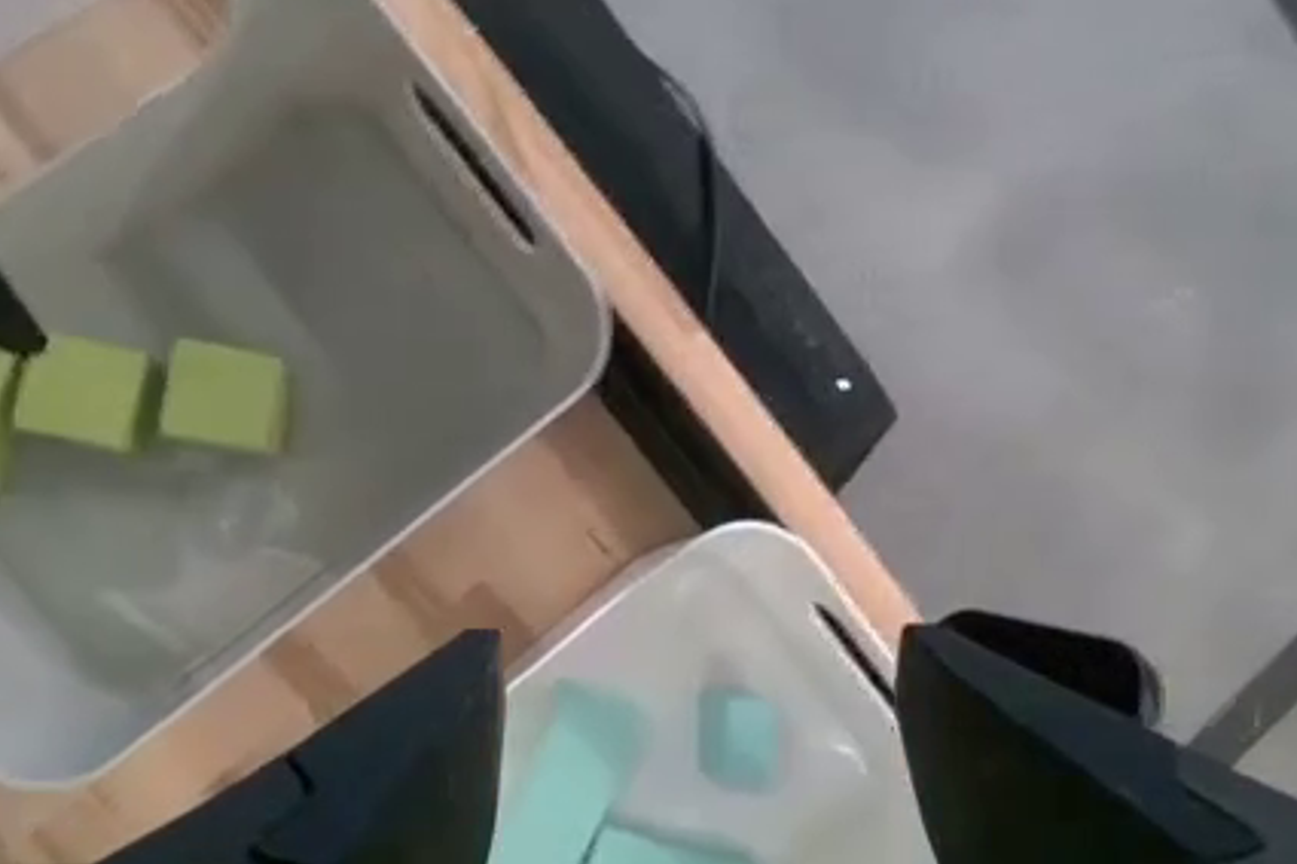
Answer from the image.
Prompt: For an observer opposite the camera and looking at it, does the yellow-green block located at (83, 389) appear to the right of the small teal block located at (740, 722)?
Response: yes

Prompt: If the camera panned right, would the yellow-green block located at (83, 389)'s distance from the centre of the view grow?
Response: yes

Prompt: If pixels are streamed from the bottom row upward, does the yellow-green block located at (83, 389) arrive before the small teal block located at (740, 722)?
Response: no

